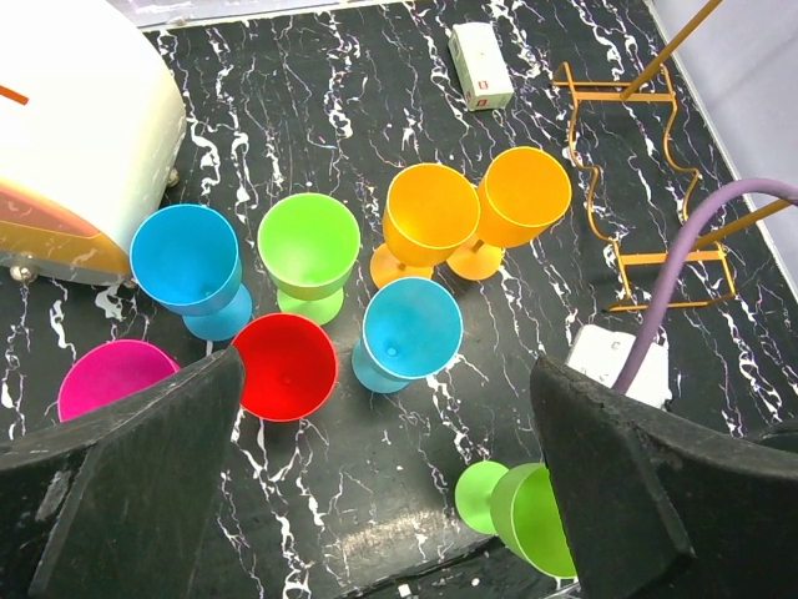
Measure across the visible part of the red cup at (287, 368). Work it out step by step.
True span ≈ 8.3 cm
Edge pixels: (278, 314), (296, 420)
Span in pixels = √((296 - 278)² + (420 - 314)²) = 108 px
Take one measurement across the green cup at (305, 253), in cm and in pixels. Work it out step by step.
True span ≈ 8.7 cm
Edge pixels: (257, 239), (351, 268)
Span in pixels = √((351 - 257)² + (268 - 239)²) = 98 px
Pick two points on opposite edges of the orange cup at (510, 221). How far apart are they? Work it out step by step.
True span ≈ 7.1 cm
Edge pixels: (480, 185), (527, 242)
Span in pixels = √((527 - 480)² + (242 - 185)²) = 74 px
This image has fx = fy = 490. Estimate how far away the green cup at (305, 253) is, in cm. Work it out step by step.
Distance = focal length · true span / span in pixels = 490 · 8.7 / 98 = 43.5 cm
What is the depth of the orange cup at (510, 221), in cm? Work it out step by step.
Distance = focal length · true span / span in pixels = 490 · 7.1 / 74 = 47.0 cm
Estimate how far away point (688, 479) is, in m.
0.07
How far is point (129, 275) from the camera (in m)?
0.45
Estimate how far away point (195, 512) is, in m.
0.12
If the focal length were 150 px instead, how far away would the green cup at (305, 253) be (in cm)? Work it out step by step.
Distance = focal length · true span / span in pixels = 150 · 8.7 / 98 = 13.3 cm
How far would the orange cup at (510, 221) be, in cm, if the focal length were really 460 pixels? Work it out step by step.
Distance = focal length · true span / span in pixels = 460 · 7.1 / 74 = 44.1 cm
